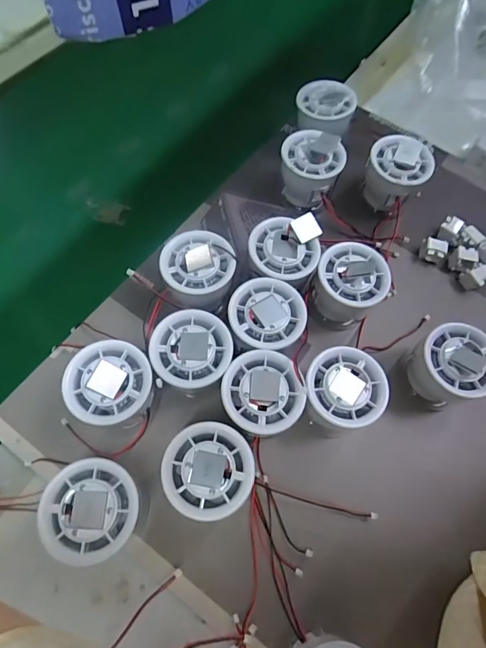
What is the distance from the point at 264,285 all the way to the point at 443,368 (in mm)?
145

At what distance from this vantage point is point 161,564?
0.283 m

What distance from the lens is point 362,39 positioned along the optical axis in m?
0.595

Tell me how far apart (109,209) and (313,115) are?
220mm

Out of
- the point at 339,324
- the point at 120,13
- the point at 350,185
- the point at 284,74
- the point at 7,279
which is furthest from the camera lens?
the point at 284,74

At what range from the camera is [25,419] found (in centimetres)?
31.3

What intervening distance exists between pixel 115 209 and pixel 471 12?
1.521 ft

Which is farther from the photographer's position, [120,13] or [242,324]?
[242,324]

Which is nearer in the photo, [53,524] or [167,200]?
[53,524]

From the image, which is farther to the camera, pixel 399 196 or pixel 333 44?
pixel 333 44

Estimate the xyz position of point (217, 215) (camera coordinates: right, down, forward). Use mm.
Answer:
(-25, -108, 405)

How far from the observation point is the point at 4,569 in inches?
10.73

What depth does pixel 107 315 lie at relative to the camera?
35.3cm

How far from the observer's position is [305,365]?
0.352 metres

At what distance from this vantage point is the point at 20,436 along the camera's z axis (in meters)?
0.308

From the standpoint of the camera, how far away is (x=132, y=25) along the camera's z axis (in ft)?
0.514

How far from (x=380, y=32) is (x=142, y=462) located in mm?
670

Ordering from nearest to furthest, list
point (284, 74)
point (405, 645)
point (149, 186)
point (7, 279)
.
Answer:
1. point (405, 645)
2. point (149, 186)
3. point (7, 279)
4. point (284, 74)

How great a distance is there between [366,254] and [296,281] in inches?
2.48

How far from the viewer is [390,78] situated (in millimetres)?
520

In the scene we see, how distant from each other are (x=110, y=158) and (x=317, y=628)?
469 mm

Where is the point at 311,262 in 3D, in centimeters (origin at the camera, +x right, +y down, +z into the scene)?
(5.4, -4.9, 32.5)

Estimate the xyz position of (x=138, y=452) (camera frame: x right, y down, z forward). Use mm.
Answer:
(-79, 97, 308)
